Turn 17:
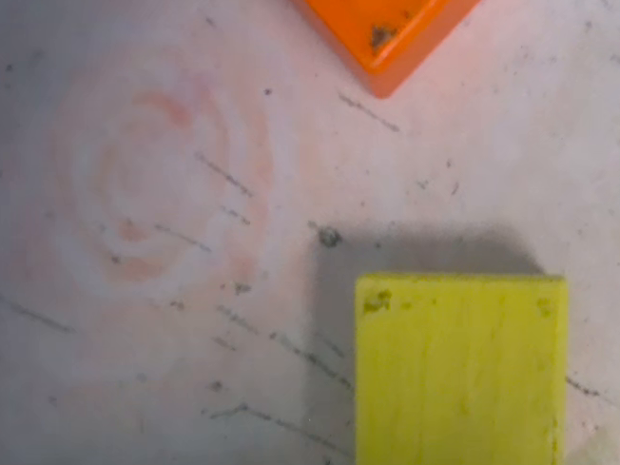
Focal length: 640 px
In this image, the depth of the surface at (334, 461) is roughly 3.7 inches.
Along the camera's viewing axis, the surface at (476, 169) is 3.6 inches out.
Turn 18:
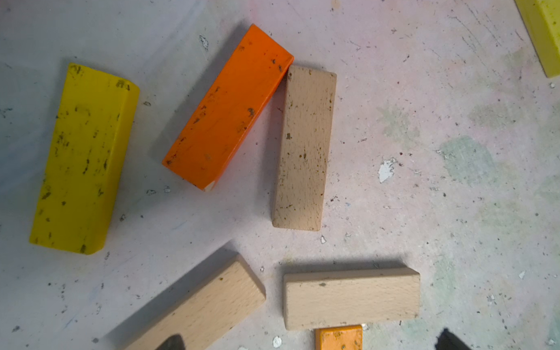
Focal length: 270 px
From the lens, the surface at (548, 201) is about 7.3 inches away.
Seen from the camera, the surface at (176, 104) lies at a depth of 6.6 inches.
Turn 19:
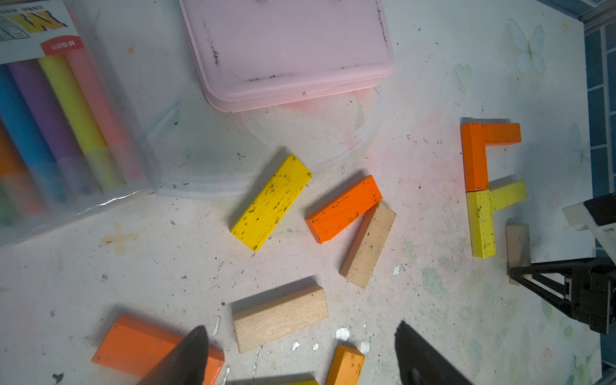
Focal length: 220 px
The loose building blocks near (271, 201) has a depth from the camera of 7.8 inches.
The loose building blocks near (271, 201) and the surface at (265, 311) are 3.6 inches apart.
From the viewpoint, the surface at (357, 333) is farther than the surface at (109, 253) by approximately 3.0 inches.
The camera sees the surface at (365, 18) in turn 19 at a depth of 8.5 inches.
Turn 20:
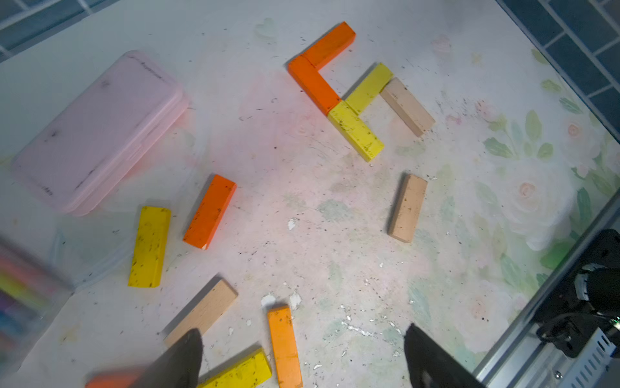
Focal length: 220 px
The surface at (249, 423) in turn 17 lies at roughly 3.8 inches from the camera.
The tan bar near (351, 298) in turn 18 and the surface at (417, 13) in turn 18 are 7.0 inches apart.
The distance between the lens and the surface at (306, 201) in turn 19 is 8.9 inches.
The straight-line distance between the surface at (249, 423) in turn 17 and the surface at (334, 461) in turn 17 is 0.5 inches.
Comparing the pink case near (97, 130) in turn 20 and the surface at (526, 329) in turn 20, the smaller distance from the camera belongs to the pink case near (97, 130) in turn 20.
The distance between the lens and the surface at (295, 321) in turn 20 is 11.0 inches.
